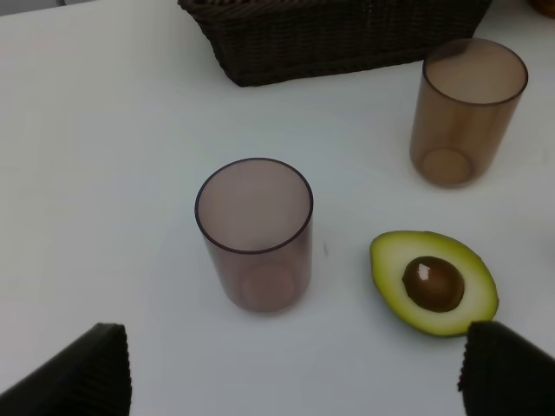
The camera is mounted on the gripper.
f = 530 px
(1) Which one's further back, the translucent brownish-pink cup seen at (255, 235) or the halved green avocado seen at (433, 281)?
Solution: the translucent brownish-pink cup
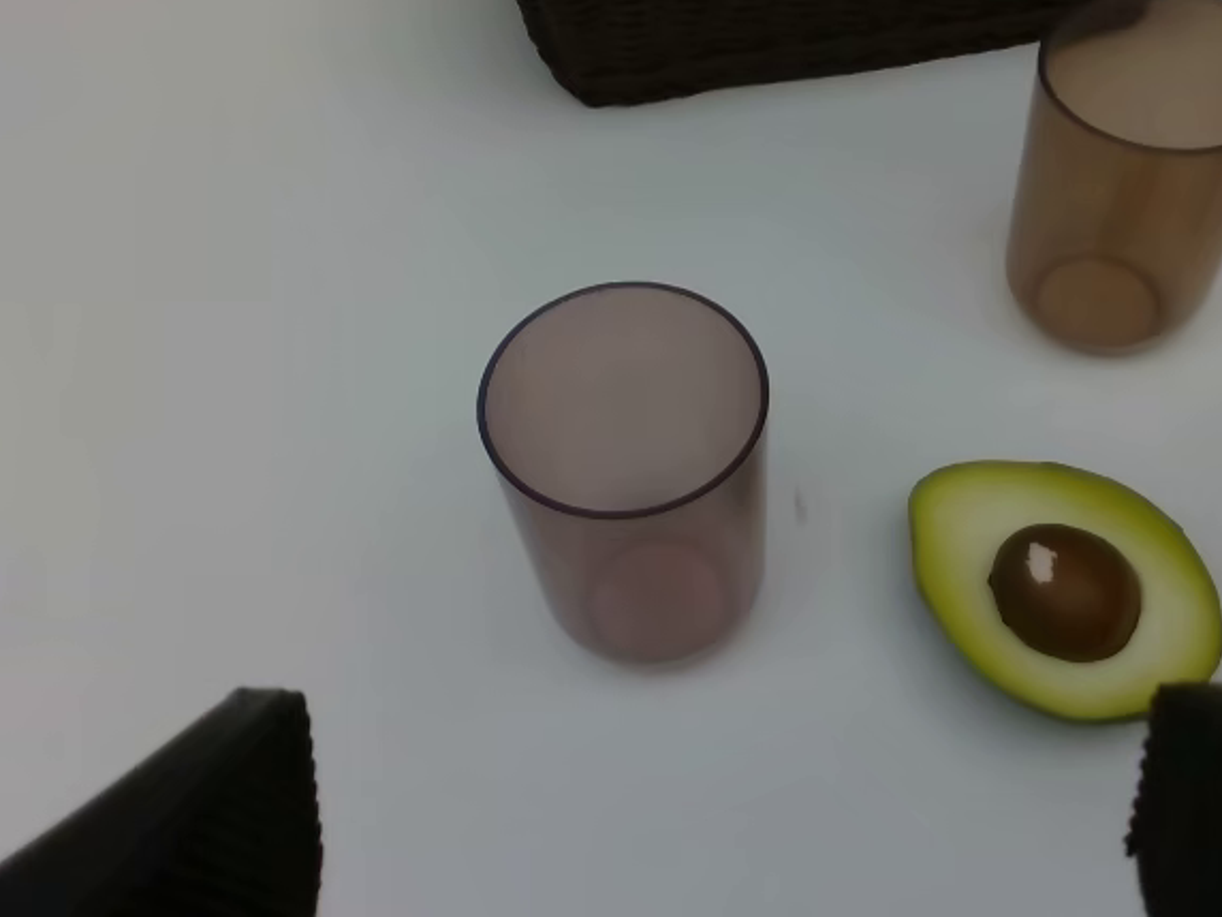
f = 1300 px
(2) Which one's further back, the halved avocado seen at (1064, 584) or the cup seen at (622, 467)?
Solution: the cup
